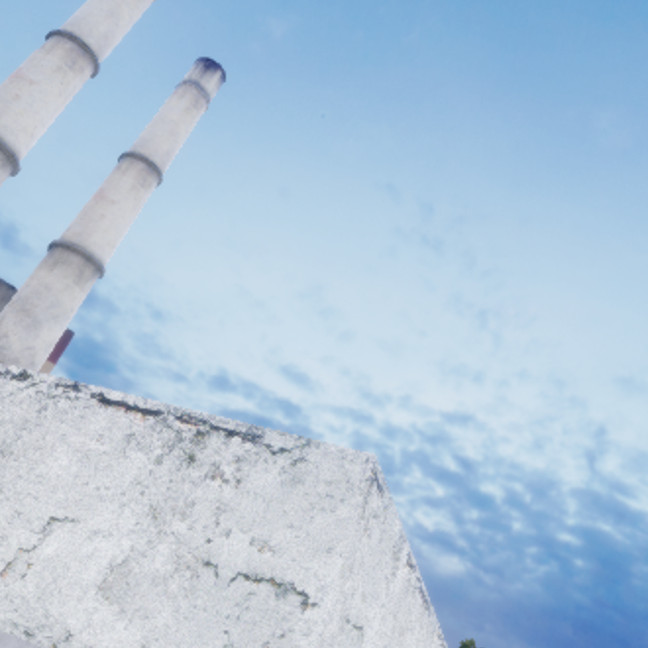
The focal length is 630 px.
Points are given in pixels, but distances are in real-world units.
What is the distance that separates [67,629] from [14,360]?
2251 cm

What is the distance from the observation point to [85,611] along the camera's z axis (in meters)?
7.22

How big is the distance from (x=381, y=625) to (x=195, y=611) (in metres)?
3.67

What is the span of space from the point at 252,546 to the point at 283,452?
1.07 meters

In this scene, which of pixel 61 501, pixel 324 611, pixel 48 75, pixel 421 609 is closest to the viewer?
pixel 324 611

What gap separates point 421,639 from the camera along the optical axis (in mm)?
14207

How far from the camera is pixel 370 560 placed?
809 centimetres

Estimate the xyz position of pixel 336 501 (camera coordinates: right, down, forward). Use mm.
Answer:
(184, 1945, 7232)

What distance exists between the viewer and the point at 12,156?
80.8 feet

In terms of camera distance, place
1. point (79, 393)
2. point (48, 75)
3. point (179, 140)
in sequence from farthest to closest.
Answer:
1. point (179, 140)
2. point (48, 75)
3. point (79, 393)

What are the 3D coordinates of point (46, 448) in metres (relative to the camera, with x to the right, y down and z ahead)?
(-3.45, 1.52, 8.43)

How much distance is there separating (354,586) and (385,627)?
2.88 metres

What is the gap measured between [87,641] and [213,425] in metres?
2.50

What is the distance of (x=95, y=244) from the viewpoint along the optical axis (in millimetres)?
30244

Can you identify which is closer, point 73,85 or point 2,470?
point 2,470

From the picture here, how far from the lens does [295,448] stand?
25.2 feet

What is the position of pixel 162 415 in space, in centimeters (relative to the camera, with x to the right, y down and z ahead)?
(-201, 111, 832)

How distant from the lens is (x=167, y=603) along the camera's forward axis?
23.2 feet

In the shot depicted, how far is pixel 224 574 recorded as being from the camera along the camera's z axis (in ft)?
23.3

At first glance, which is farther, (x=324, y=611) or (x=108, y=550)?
(x=108, y=550)

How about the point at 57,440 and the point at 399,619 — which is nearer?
the point at 57,440

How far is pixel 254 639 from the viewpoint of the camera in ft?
22.0

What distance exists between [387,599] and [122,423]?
468cm
